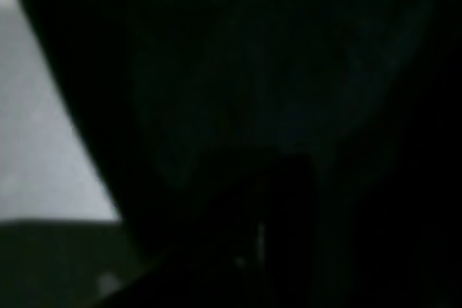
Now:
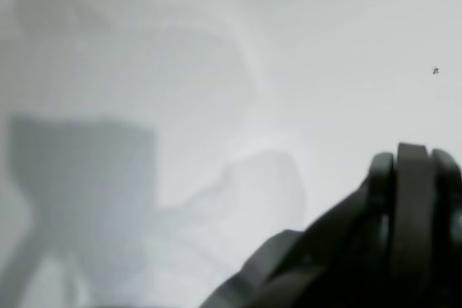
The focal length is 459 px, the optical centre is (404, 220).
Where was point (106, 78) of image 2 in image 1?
out of view
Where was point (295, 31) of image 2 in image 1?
out of view
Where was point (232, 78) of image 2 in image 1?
out of view
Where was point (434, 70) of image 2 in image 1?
out of view
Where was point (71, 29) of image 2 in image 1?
out of view
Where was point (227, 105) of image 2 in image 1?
out of view
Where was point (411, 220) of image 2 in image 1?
moved
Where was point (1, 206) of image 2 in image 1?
out of view
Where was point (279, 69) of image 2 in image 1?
out of view
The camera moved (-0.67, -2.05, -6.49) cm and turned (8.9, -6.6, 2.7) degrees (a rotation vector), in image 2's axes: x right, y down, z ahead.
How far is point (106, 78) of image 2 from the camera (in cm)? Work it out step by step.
Match in image 1: out of view, so can't triangulate
Depth by eye ≈ 18.6 cm
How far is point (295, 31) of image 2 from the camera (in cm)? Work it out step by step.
Match in image 1: out of view, so can't triangulate
Depth by eye ≈ 21.7 cm
